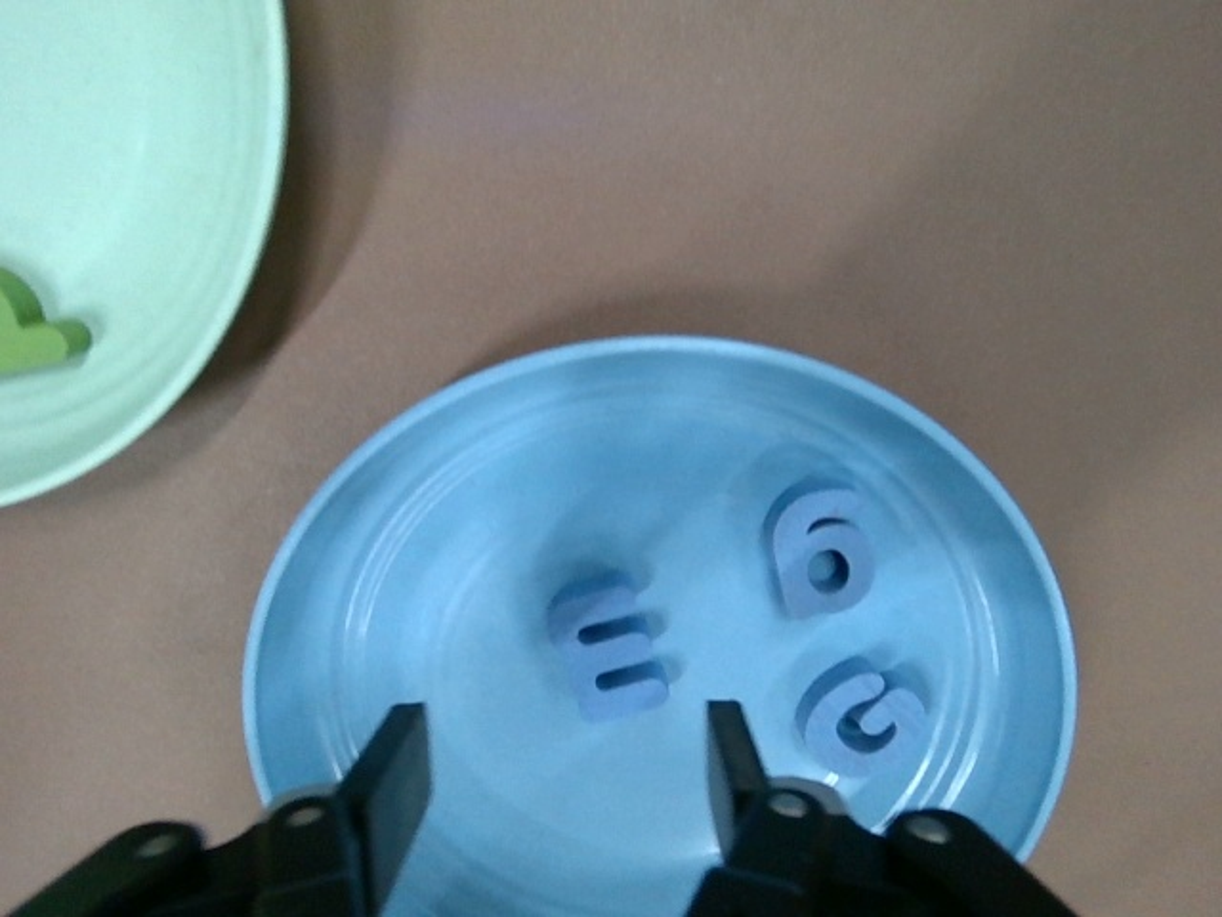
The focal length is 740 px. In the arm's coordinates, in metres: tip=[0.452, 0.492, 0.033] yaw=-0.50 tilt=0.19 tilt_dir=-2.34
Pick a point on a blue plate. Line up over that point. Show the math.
Blue plate: pixel (638, 459)
Spot straight below the gripper: (576, 662)
Gap right in the picture ~ 0.016 m
Gap up in the picture ~ 0.053 m
Picture right, in the arm's axes = (cos(yaw), sin(yaw)) = (cos(-0.50), sin(-0.50)) = (0.878, -0.479)
Picture up, in the arm's axes = (-sin(yaw), cos(yaw)) = (0.479, 0.878)
Move = gap right * picture right + gap up * picture up = 0.016 * (0.878, -0.479) + 0.053 * (0.479, 0.878) = (0.039, 0.039) m
Target = tip + move = (0.452, 0.492) + (0.039, 0.039) = (0.491, 0.531) m
Length of the move = sqrt(0.039**2 + 0.039**2) = 0.055 m
Lined up already (within 0.02 m)? 0.055 >= 0.02, so no
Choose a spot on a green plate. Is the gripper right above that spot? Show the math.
Green plate: pixel (142, 106)
Spot straight below the gripper: (576, 662)
Gap right in the picture ~ -0.090 m
Gap up in the picture ~ 0.134 m
Picture right, in the arm's axes = (cos(yaw), sin(yaw)) = (cos(-0.50), sin(-0.50)) = (0.878, -0.479)
Picture up, in the arm's axes = (-sin(yaw), cos(yaw)) = (0.479, 0.878)
Move = gap right * picture right + gap up * picture up = -0.090 * (0.878, -0.479) + 0.134 * (0.479, 0.878) = (-0.015, 0.161) m
Target = tip + move = (0.452, 0.492) + (-0.015, 0.161) = (0.437, 0.653) m
Length of the move = sqrt((-0.015)**2 + 0.161**2) = 0.162 m
Lined up (within 0.02 m)? 0.162 >= 0.02, so no
